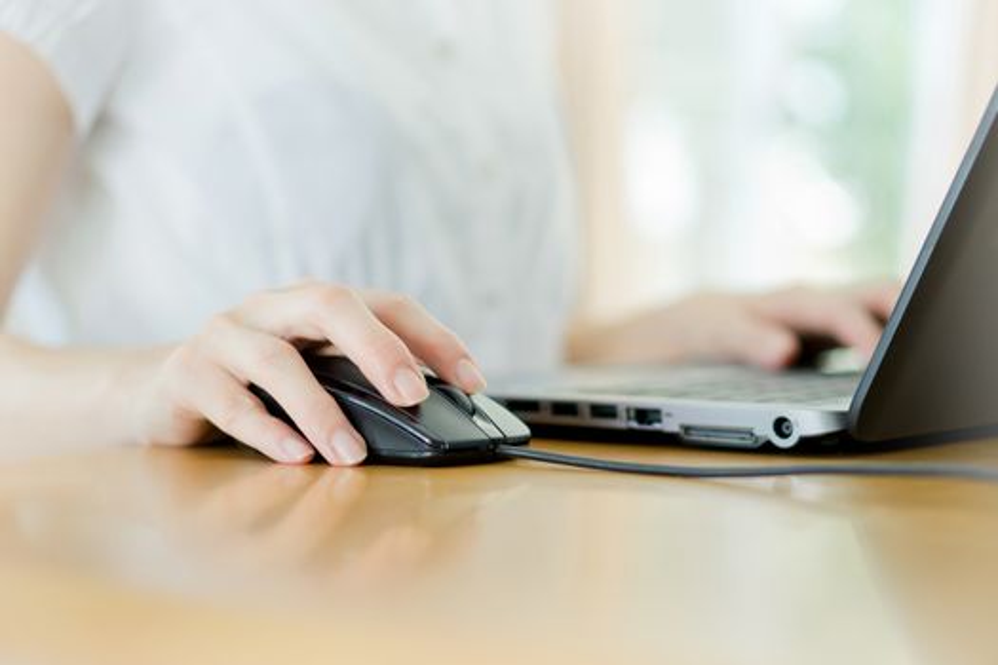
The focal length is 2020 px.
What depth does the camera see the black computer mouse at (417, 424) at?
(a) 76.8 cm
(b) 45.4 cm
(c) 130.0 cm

(a) 76.8 cm

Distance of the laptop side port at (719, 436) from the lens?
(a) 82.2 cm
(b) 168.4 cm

(a) 82.2 cm

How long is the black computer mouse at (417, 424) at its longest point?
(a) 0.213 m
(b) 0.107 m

(b) 0.107 m

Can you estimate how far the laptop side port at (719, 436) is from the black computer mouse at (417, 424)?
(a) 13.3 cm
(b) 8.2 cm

(a) 13.3 cm

